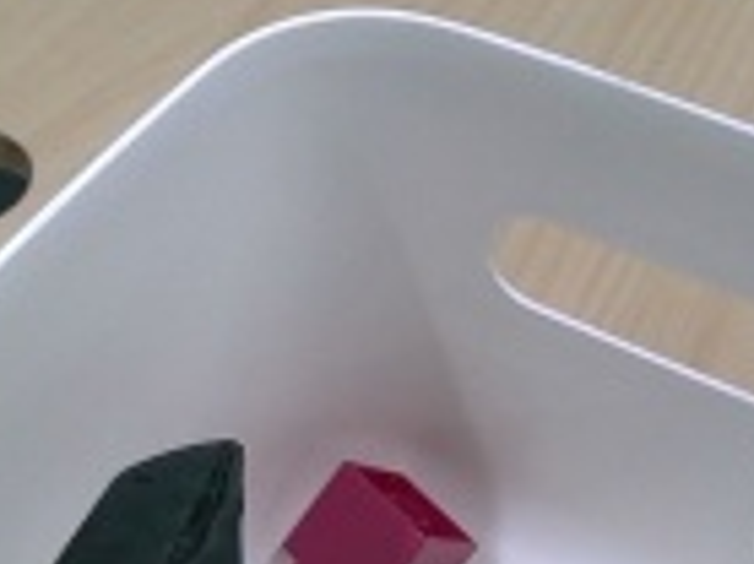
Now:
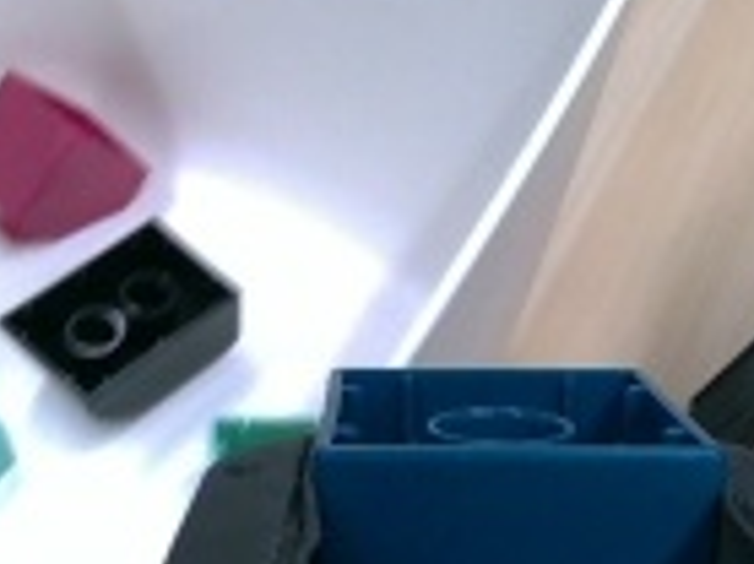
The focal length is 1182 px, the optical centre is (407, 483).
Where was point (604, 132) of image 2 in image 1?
out of view
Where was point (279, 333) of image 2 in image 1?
out of view
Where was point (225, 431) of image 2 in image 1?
out of view
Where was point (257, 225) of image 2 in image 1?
out of view
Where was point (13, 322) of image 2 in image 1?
out of view
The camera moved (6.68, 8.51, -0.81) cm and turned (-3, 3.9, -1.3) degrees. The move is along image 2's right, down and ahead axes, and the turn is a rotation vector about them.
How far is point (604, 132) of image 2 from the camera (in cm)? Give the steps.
Match in image 1: out of view, so can't triangulate
Estimated depth ≈ 36.7 cm
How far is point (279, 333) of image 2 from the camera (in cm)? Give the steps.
Match in image 1: out of view, so can't triangulate
Estimated depth ≈ 30.9 cm
